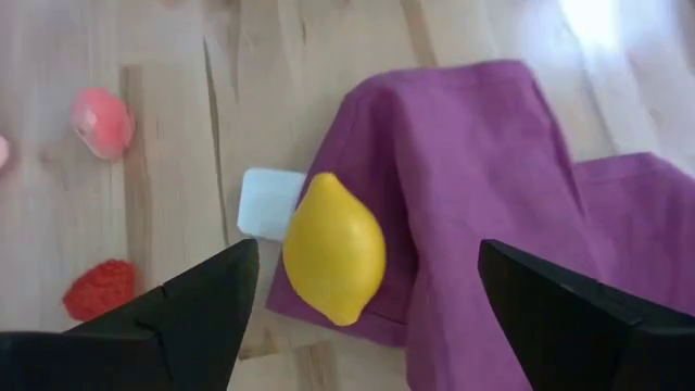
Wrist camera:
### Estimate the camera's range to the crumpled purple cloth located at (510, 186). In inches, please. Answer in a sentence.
The crumpled purple cloth located at (510, 186) lies at roughly 7.2 inches from the camera.

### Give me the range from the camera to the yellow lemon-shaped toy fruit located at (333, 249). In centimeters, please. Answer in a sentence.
In this image, the depth of the yellow lemon-shaped toy fruit located at (333, 249) is roughly 13.8 centimeters.

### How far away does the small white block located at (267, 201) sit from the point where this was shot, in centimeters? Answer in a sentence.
The small white block located at (267, 201) lies at roughly 17.3 centimeters from the camera.

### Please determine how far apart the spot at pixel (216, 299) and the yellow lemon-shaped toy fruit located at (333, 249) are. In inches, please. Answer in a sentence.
The vector from the spot at pixel (216, 299) to the yellow lemon-shaped toy fruit located at (333, 249) has a length of 2.6 inches.

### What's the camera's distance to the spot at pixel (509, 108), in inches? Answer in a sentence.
Along the camera's viewing axis, the spot at pixel (509, 108) is 7.6 inches out.

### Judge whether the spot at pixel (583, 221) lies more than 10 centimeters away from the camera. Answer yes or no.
Yes

